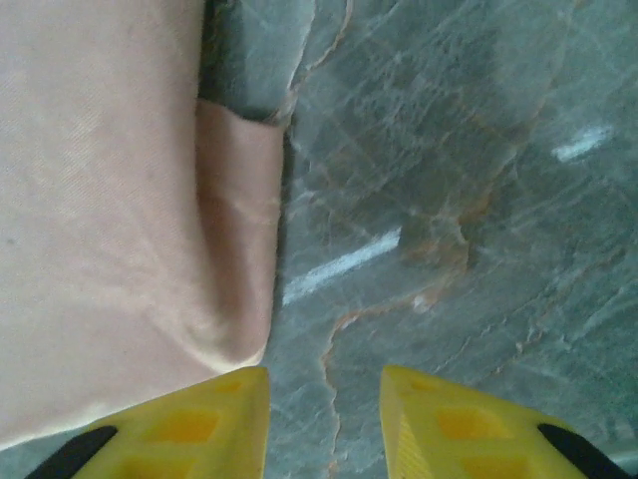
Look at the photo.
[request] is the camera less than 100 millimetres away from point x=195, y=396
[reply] Yes.
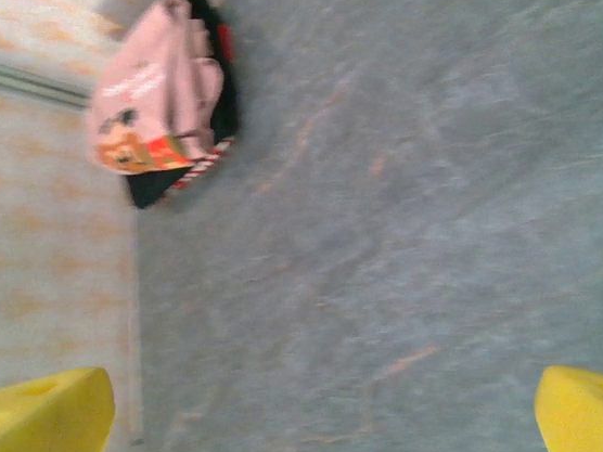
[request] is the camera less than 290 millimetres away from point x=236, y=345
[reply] No.
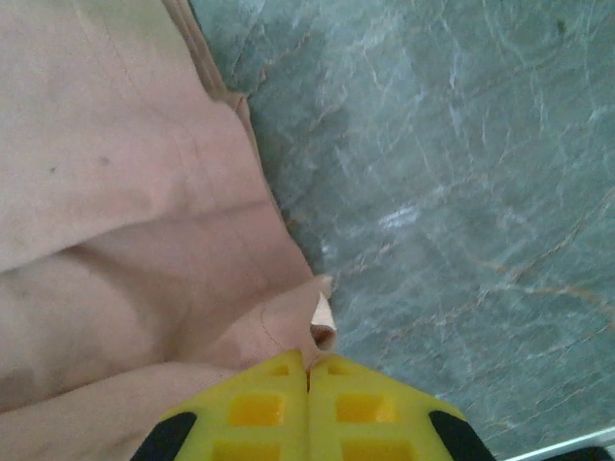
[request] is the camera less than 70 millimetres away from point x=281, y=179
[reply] No.
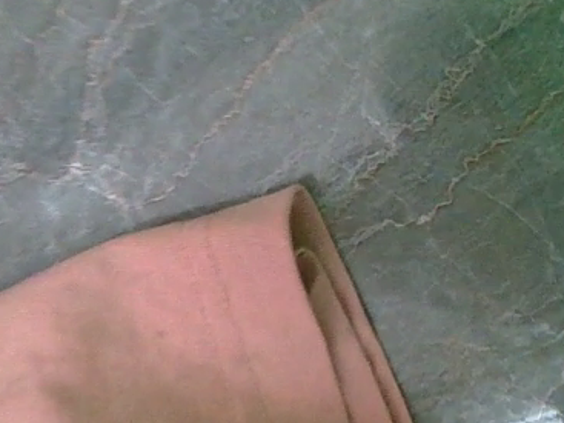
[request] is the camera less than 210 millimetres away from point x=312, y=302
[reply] Yes.
